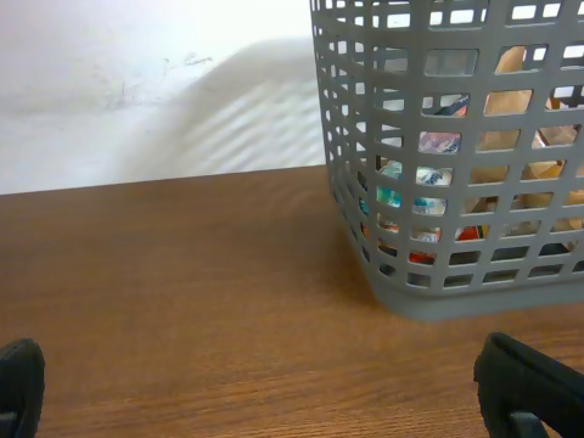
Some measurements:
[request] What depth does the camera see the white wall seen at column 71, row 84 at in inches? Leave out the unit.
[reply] 20.4
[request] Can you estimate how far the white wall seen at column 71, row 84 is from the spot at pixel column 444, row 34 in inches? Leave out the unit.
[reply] 19.6
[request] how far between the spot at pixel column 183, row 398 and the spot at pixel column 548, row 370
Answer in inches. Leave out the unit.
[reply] 10.3
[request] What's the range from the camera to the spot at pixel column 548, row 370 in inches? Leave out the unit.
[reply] 3.0
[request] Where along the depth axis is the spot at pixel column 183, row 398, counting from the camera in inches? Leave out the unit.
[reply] 11.1
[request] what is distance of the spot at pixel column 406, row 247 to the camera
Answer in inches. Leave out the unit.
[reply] 11.3
